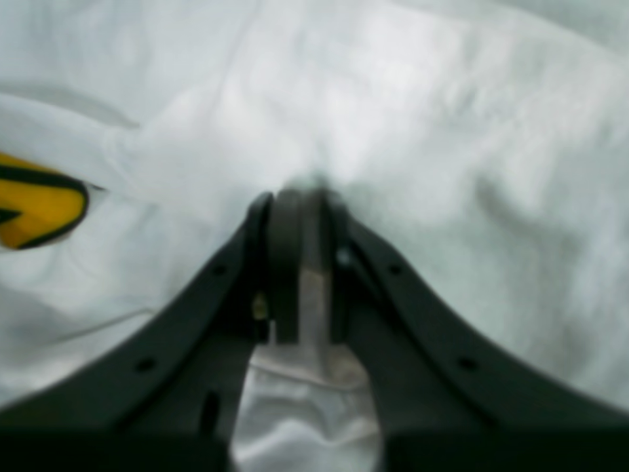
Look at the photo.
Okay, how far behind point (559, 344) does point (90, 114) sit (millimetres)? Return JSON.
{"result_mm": 30}

